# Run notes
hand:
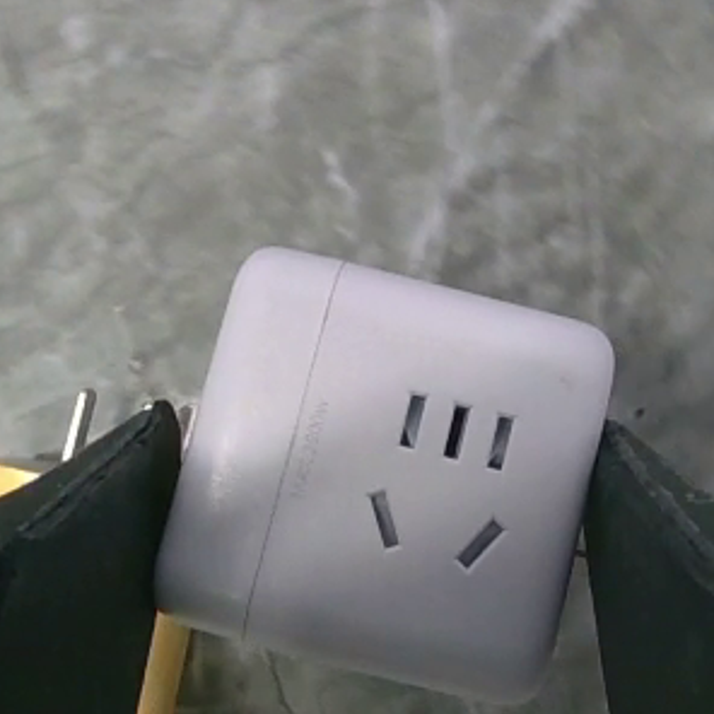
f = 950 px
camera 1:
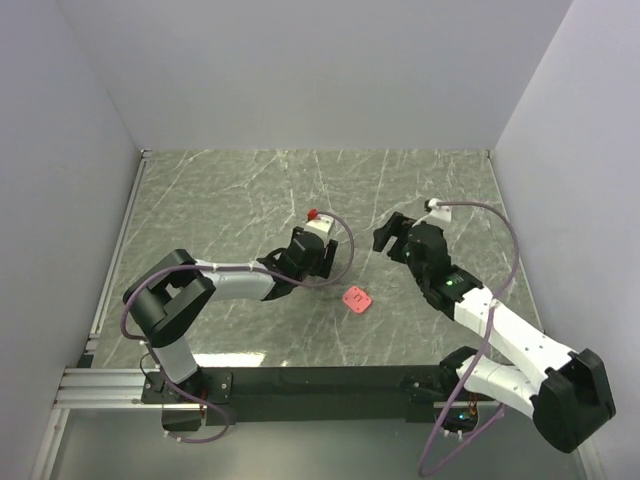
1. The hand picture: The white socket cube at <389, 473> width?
That'd be about 5.5 centimetres.
